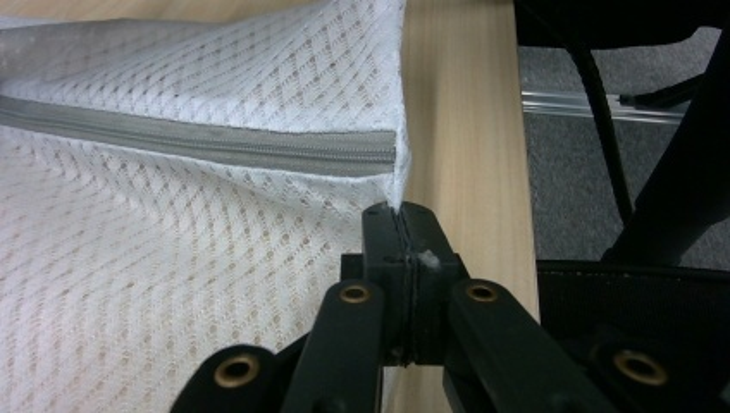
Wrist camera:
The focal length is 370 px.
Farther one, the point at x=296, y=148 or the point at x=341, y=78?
point at x=341, y=78

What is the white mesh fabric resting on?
It is resting on a light-coloured wood-grain tabletop.

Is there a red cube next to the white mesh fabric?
No, there isn't one.

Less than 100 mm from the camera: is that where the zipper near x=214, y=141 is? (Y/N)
N.

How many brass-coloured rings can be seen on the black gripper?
Four rings.

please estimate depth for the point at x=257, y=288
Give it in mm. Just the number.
105

